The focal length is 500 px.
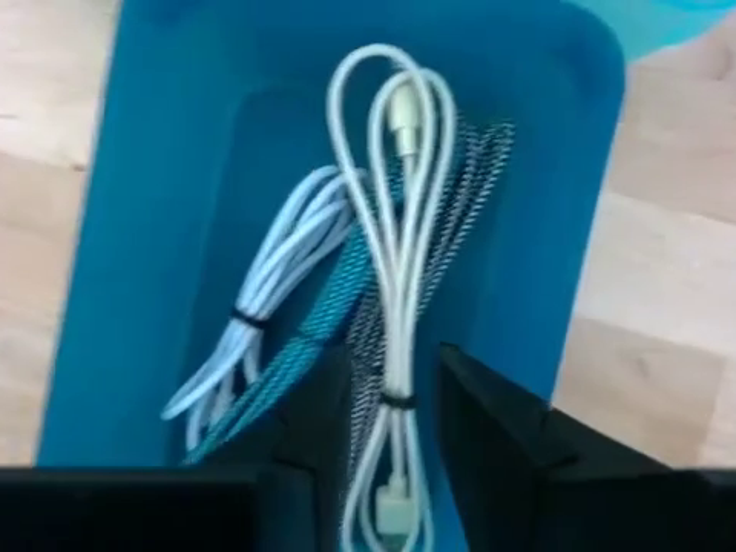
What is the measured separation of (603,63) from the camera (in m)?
0.125

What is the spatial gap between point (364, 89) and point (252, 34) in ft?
0.141

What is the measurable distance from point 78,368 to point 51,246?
85 millimetres

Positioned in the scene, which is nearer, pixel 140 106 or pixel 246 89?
pixel 140 106

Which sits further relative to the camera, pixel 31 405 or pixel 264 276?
pixel 31 405

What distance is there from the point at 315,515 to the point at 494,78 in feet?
0.473

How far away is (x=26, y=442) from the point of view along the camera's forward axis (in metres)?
0.195

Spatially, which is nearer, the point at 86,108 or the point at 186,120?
the point at 186,120

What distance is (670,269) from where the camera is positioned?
0.184 m

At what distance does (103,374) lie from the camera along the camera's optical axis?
14.2 cm

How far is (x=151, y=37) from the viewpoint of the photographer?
13.2 cm

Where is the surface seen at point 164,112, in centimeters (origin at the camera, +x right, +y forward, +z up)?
(-6.1, 14.7, 4.9)

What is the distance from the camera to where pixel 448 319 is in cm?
18.4

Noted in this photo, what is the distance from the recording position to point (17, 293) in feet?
0.631

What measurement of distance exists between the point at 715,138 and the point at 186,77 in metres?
0.182

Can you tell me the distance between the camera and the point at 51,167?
19.0 centimetres

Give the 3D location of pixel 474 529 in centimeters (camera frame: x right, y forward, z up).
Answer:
(1.7, 8.1, -4.1)

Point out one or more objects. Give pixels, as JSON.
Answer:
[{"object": "tied white USB cable", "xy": [388, 230]}]
